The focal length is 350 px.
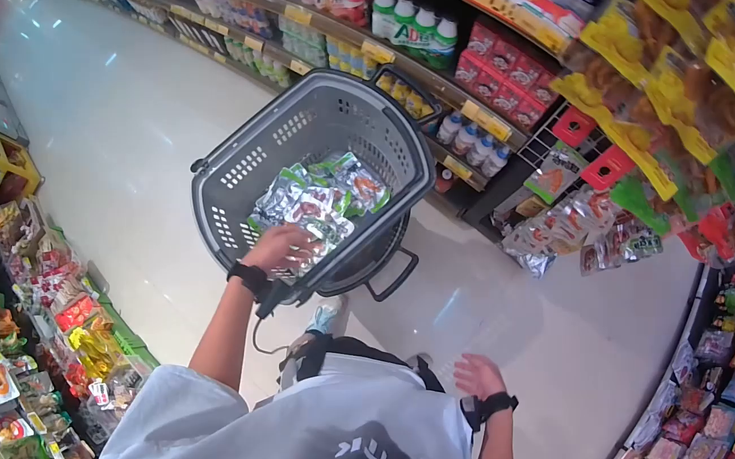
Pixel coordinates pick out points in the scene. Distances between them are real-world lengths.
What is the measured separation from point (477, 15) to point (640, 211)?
0.50 meters

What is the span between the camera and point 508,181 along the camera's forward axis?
3.126ft

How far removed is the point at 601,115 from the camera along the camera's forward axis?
444 mm

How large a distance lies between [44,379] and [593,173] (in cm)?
186.8

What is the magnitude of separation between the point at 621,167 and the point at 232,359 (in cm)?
70.0

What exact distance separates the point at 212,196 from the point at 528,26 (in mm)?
723

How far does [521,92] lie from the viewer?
0.61m

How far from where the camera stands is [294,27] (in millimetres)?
920

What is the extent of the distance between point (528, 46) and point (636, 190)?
340mm

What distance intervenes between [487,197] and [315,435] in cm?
102.1

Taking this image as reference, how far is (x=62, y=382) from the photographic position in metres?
1.01

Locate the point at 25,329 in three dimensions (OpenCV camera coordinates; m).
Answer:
(-1.656, 0.501, 1.025)

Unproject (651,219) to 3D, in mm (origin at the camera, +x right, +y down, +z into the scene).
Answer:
(595, -23, 543)

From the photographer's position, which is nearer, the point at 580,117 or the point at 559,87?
the point at 559,87

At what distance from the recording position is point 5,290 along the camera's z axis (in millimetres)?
1067

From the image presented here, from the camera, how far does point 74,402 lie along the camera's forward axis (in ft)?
3.22

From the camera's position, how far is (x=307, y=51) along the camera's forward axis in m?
1.01

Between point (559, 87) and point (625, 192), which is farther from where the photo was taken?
point (625, 192)

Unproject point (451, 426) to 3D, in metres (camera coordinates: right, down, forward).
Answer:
(0.123, 0.269, 0.416)

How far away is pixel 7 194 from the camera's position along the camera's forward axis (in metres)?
1.28
